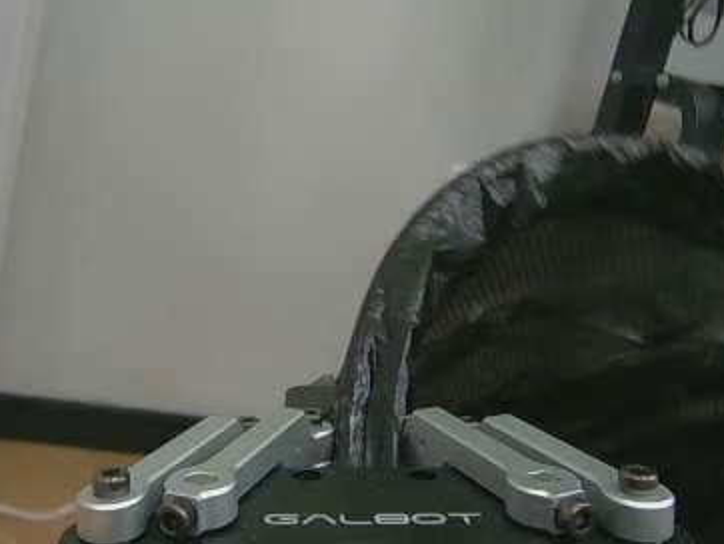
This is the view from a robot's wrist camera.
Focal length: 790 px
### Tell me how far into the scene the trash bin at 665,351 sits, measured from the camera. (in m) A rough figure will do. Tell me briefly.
0.28 meters.

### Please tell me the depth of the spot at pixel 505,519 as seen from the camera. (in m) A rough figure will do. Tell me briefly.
Around 0.14 meters.

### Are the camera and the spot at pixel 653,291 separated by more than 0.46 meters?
No.

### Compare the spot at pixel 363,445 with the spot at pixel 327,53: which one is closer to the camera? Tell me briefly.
Looks like the spot at pixel 363,445.

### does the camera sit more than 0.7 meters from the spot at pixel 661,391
No.

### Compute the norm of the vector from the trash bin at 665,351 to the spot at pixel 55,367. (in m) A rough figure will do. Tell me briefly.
It's about 0.80 meters.

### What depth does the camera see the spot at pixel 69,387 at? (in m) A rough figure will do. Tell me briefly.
The depth is 0.93 meters.

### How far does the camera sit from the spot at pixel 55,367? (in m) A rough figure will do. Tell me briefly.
It's 0.92 meters away.

